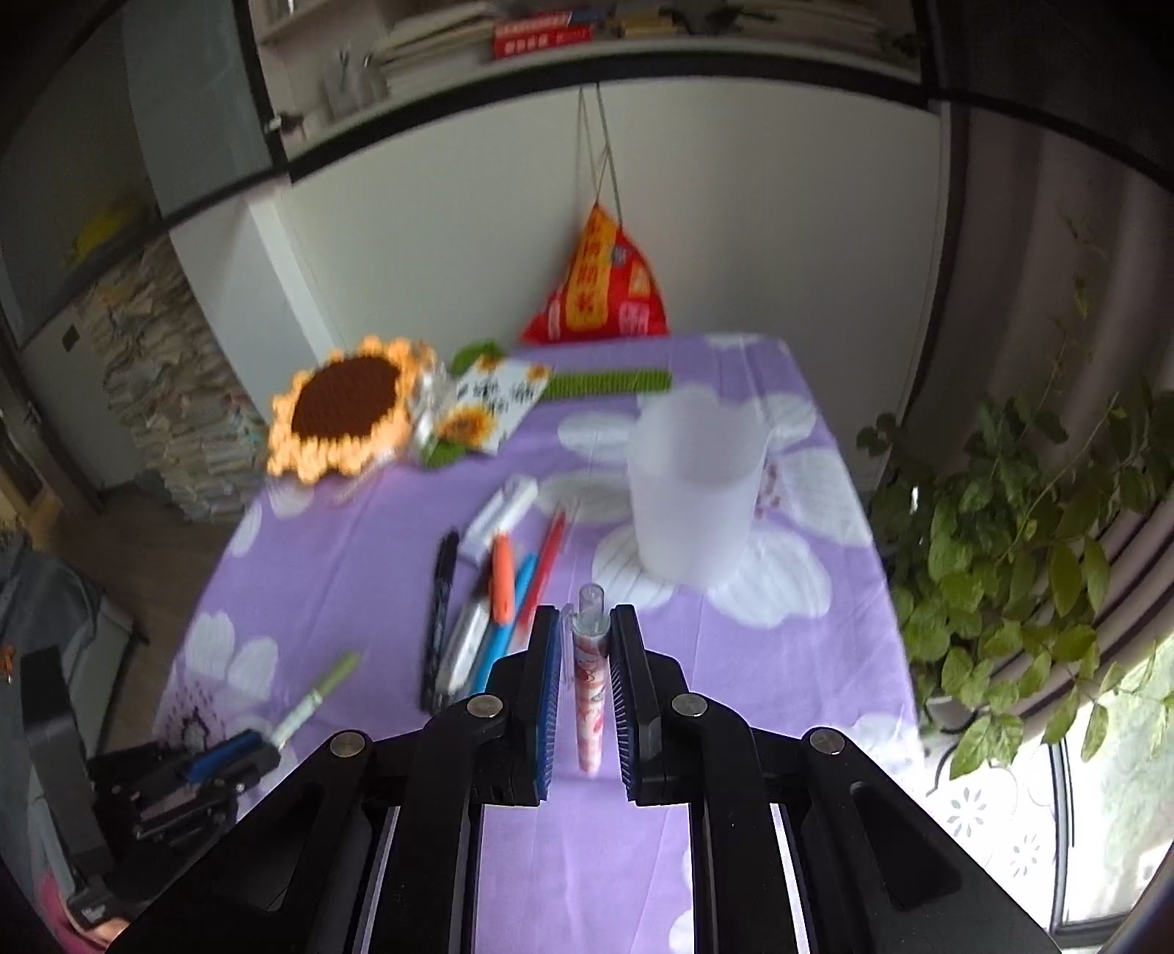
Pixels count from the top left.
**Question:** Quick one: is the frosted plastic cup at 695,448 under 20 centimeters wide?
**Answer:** Yes.

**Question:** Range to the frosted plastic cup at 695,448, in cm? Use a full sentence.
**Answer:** The depth of the frosted plastic cup at 695,448 is 24.9 centimeters.

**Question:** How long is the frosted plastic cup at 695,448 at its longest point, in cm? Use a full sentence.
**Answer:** The maximum extent of the frosted plastic cup at 695,448 is roughly 11.5 centimeters.

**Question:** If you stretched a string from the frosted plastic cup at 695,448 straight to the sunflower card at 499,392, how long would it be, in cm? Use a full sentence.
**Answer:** As the crow flies, the frosted plastic cup at 695,448 to the sunflower card at 499,392 is 22.0 centimeters.

